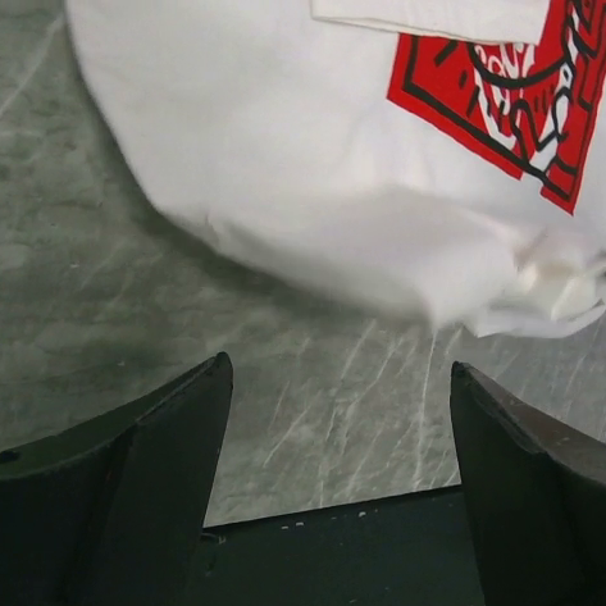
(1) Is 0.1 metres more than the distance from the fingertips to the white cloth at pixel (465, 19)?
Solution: Nope.
